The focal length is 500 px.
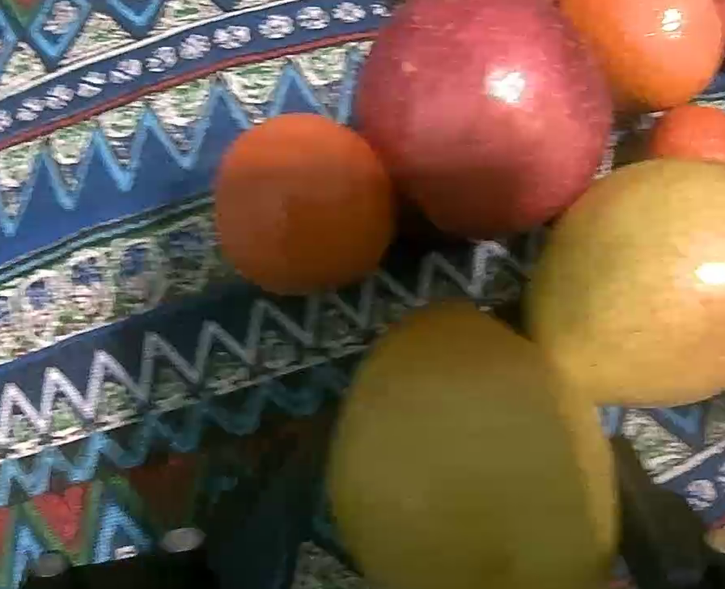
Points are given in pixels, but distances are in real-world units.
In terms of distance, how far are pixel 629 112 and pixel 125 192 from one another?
0.170 m

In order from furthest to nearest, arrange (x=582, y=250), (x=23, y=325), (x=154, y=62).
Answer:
(x=154, y=62) → (x=23, y=325) → (x=582, y=250)

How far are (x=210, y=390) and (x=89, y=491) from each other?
1.99 inches

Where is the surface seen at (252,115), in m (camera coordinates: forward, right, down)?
(0.157, -0.038, -0.060)

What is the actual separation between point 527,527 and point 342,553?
0.072m

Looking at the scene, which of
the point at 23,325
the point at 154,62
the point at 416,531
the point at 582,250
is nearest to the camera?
the point at 416,531

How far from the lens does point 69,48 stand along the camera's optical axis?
0.155m

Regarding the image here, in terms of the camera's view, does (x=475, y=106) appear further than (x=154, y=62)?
No

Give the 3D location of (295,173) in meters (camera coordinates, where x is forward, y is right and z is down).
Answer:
(0.108, -0.015, -0.027)

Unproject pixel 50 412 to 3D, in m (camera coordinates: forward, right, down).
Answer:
(0.127, -0.097, 0.034)

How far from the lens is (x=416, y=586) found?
7.7 centimetres

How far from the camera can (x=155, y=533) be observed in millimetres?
123

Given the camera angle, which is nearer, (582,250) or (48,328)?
(582,250)

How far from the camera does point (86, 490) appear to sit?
0.123 m

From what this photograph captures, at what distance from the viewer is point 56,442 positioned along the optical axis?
0.125 metres

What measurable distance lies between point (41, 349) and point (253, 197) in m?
0.088

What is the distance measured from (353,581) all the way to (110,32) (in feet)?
0.688

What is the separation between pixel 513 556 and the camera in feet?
0.236

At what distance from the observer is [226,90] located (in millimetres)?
158

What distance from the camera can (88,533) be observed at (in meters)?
0.119

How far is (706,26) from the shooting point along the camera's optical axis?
115 mm

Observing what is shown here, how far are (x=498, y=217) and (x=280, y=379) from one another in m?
0.075

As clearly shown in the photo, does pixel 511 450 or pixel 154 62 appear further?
pixel 154 62
